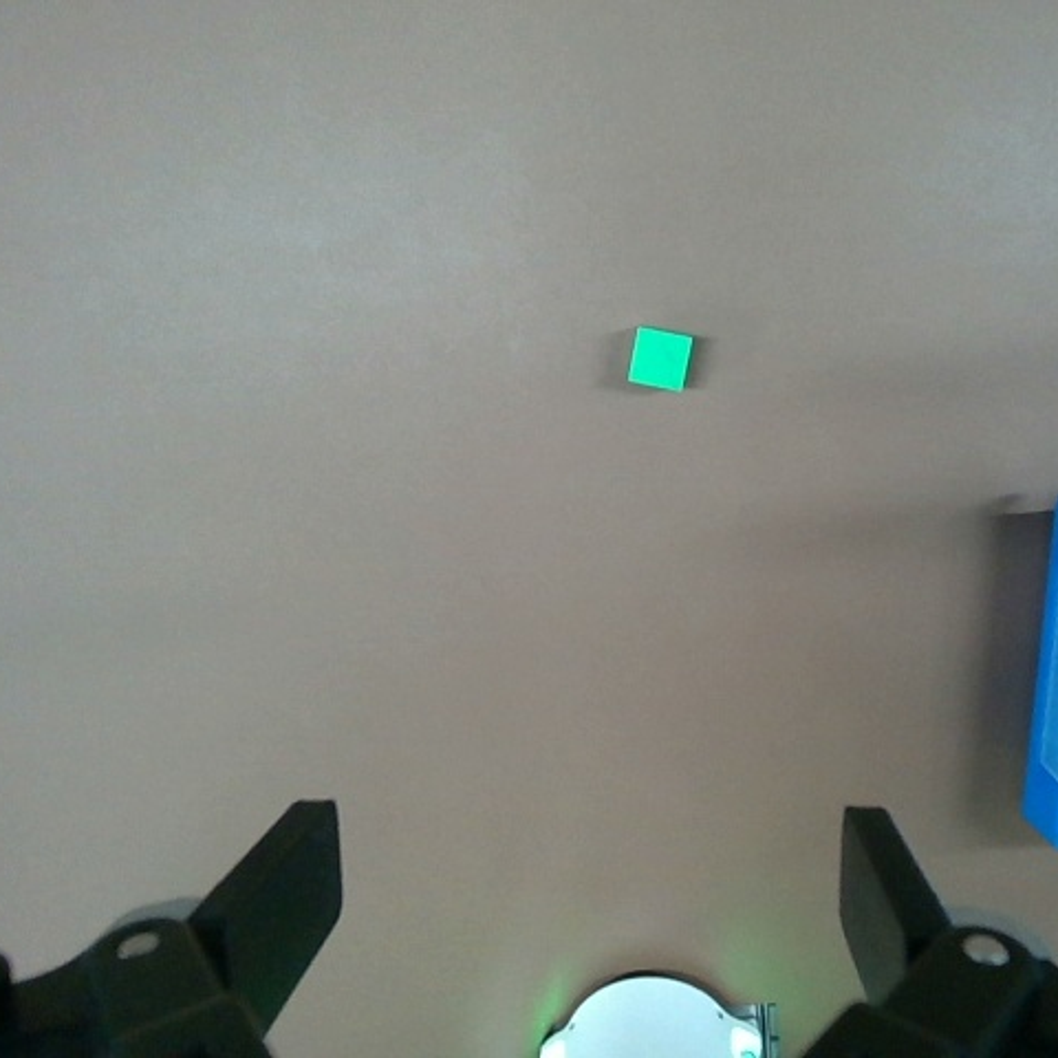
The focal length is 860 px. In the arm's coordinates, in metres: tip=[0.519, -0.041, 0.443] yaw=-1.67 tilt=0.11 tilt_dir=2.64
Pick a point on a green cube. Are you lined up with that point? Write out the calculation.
Green cube: pixel (660, 355)
Going straight down, the gripper lands at: (658, 508)
Error right in the picture ≈ 0.004 m
Error up in the picture ≈ 0.104 m
Picture right, in the arm's axes = (cos(yaw), sin(yaw)) = (cos(-1.67), sin(-1.67)) = (-0.099, -0.995)
Picture up, in the arm's axes = (-sin(yaw), cos(yaw)) = (0.995, -0.099)
Move = error right × picture right + error up × picture up = 0.004 × (-0.099, -0.995) + 0.104 × (0.995, -0.099) = (0.103, -0.014) m
New position = tip + move = (0.519, -0.041) + (0.103, -0.014) = (0.622, -0.055) m
Length of the move = √(0.103² + (-0.014)²) = 0.104 m
Lined up (within 0.02 m)? 0.104 ≥ 0.02, so no
